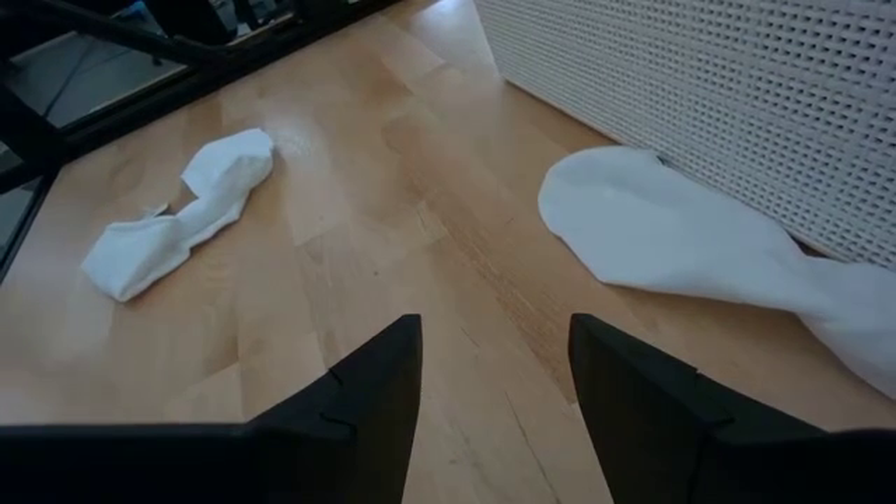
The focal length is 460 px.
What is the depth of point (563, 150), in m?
0.273
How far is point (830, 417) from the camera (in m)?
0.143
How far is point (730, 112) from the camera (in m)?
0.187
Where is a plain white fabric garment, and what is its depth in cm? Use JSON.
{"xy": [142, 247], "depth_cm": 31.3}
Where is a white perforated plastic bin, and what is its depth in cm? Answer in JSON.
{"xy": [742, 84], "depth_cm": 17.4}
